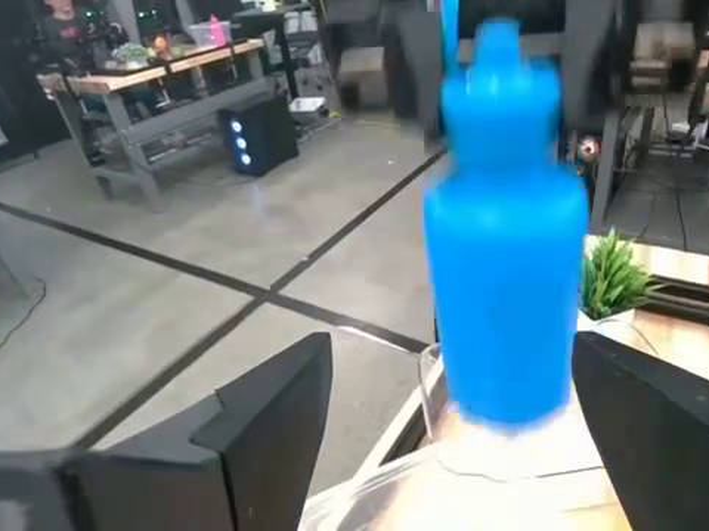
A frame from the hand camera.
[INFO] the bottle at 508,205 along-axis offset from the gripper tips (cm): 9
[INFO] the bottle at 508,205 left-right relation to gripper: right
